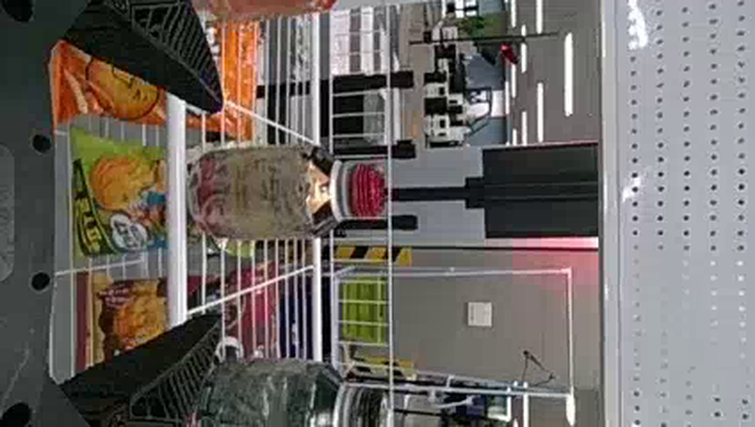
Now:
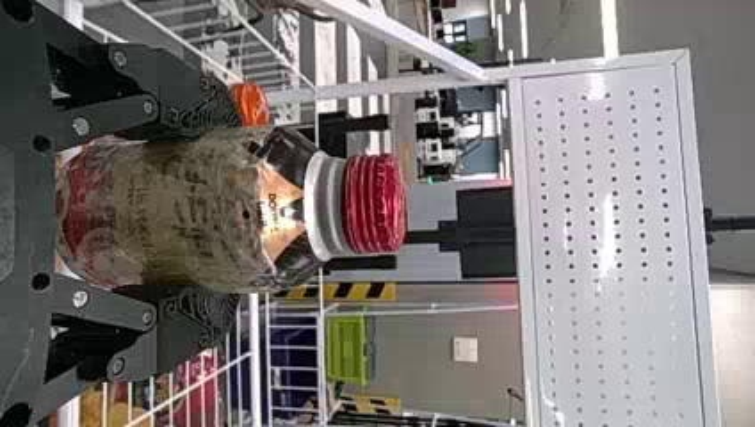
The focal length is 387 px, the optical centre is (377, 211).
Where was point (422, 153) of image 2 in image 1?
[430, 129]
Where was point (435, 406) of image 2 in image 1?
[448, 369]
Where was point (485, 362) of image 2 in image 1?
[498, 327]
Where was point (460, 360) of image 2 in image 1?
[474, 324]
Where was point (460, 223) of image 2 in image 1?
[487, 180]
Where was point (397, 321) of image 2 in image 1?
[412, 285]
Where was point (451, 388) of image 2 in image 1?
[464, 352]
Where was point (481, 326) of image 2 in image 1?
[495, 292]
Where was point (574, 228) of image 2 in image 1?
[665, 134]
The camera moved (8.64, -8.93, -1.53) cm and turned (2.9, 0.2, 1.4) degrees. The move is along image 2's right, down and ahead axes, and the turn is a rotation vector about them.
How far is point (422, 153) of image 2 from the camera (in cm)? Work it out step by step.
In image 1: (430, 129)
Lens distortion: small
Corrected for the turn = (430, 129) rotated by (-2.9, -0.2, -1.4) degrees = (426, 148)
Parallax in y = 148 - 153 = -5 px, too small to triangulate
Depth by eye ≈ 831.8 cm
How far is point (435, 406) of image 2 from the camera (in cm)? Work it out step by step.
In image 1: (448, 369)
Lens distortion: small
Corrected for the turn = (448, 369) rotated by (-2.9, -0.2, -1.4) degrees = (452, 390)
Parallax in x = 452 - 435 = 17 px
Pixels from centre = 452 - 377 = 75 px
Depth = (focal length * move right - pixels from centre * move ahead) / parallax = (387 * 8.64 - 75 * (-1.53)) / 17 = (3343.68 - (-114.75)) / 17 = 3458.43 / 17 = 203.4 cm
